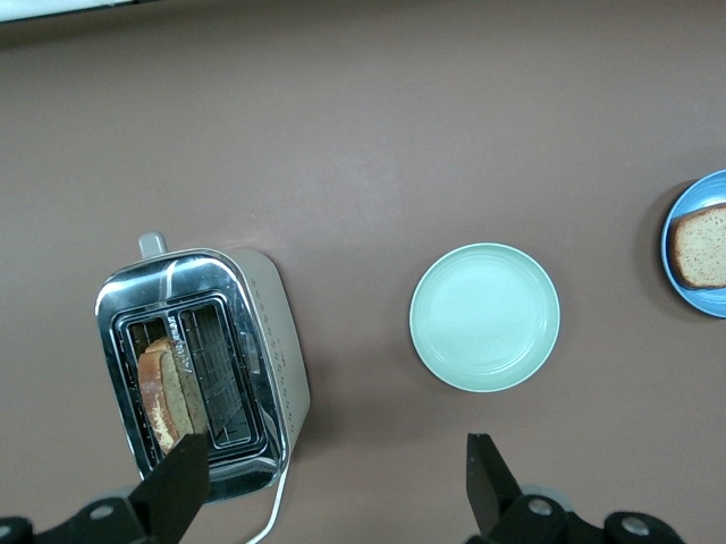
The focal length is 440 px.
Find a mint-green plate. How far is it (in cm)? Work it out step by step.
Position in the image: (484, 305)
Opposite edges: (410, 317), (559, 317)
Size in pixels = 559 - 410 = 149 px
Actual size: about 19.8 cm
Depth = focal length * actual size / size in pixels = 440 * 19.8 / 149 = 58.5 cm
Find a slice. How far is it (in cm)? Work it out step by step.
Position in the image: (699, 231)
Opposite edges: (698, 211), (698, 287)
Size in pixels = 287 - 211 = 76 px
Actual size: about 9.9 cm
Depth = focal length * actual size / size in pixels = 440 * 9.9 / 76 = 57.3 cm
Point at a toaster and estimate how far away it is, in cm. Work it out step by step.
Position in the image: (218, 303)
Opposite edges: (175, 252), (241, 494)
Size in pixels = sqrt((241 - 175)^2 + (494 - 252)^2) = 251 px
Actual size: about 24.5 cm
Depth = focal length * actual size / size in pixels = 440 * 24.5 / 251 = 42.9 cm
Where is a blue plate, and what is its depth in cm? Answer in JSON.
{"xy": [707, 193], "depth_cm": 57.8}
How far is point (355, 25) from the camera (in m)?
0.575
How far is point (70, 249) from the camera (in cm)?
59.6
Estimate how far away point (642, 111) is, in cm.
58.0
